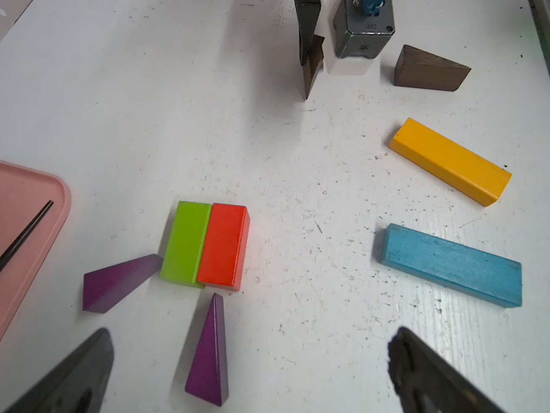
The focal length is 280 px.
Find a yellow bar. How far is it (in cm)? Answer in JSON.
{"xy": [451, 162], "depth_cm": 24.2}
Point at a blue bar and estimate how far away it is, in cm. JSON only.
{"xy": [451, 267], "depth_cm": 20.8}
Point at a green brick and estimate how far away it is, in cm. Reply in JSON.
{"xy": [185, 241], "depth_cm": 22.5}
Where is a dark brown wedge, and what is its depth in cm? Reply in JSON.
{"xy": [311, 72], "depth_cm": 29.2}
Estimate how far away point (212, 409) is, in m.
0.202
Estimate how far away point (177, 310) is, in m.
0.232
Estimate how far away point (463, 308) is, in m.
0.209
